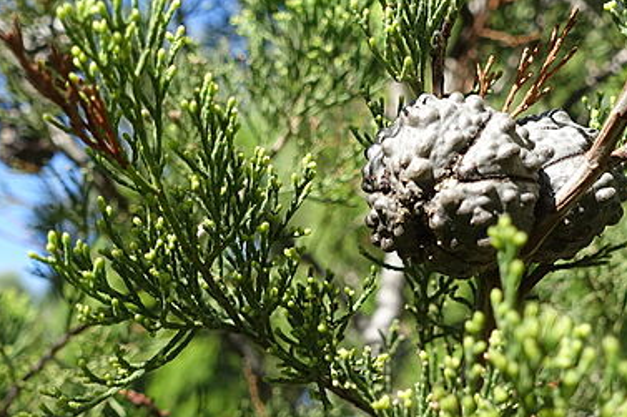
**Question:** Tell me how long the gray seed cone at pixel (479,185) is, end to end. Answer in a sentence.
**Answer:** Measured end to end, the gray seed cone at pixel (479,185) is approximately 1.2 in.

